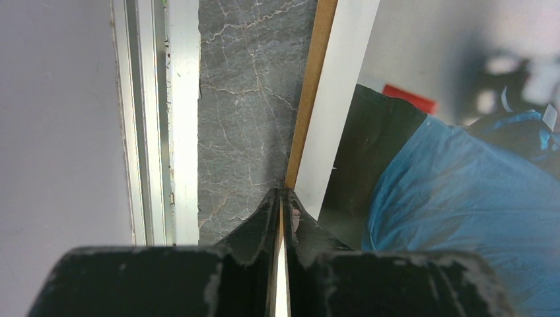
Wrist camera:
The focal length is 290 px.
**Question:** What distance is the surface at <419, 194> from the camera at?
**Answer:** 13.8 cm

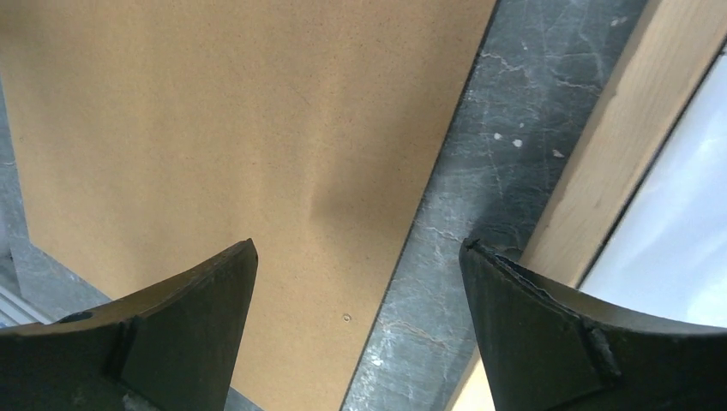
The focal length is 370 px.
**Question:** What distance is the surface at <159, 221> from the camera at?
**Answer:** 23.7 cm

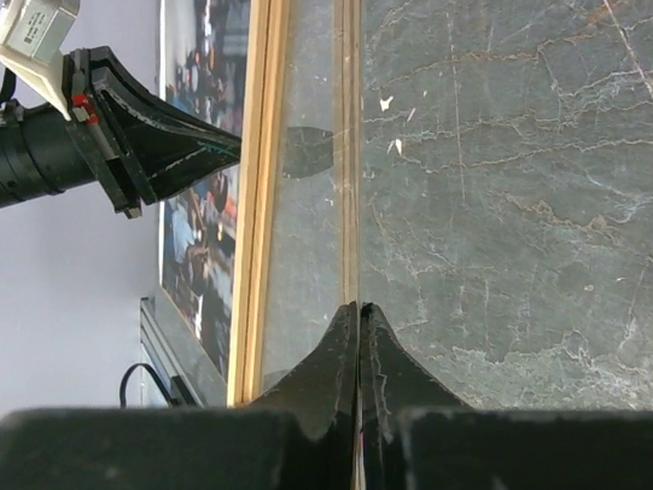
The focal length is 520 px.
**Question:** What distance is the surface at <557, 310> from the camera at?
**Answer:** 18.9 cm

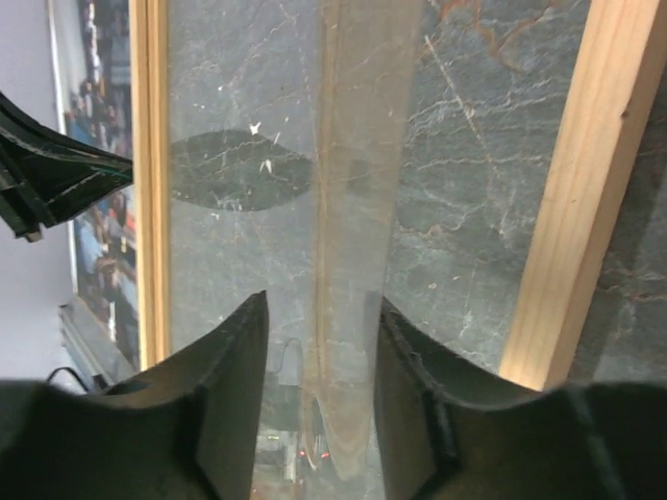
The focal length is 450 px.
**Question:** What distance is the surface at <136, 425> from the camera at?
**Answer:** 4.4 cm

